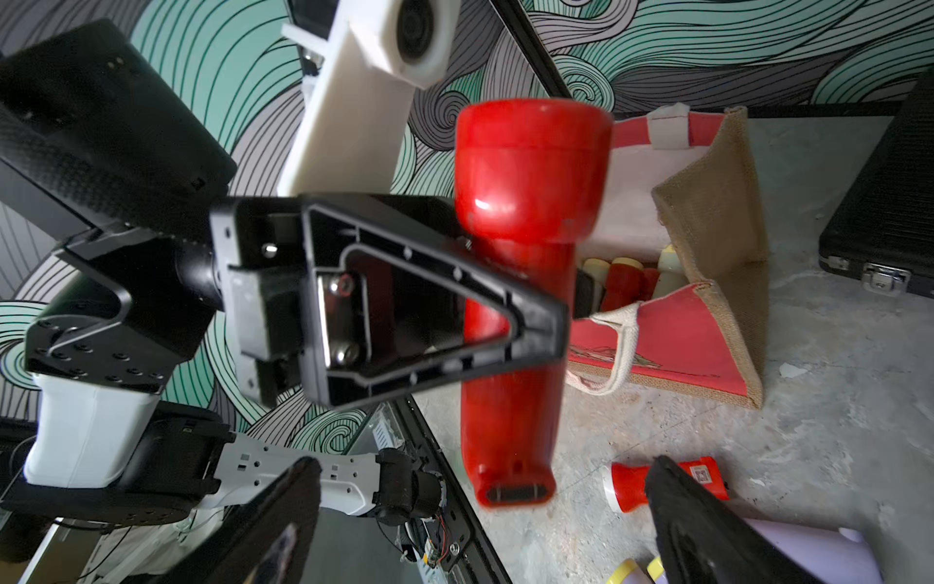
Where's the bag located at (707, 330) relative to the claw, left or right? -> right
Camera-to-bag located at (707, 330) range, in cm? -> 27 cm
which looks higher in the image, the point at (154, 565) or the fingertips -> the fingertips
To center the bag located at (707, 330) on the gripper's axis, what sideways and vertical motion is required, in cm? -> right: 19 cm, down: 6 cm
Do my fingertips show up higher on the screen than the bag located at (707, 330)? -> no
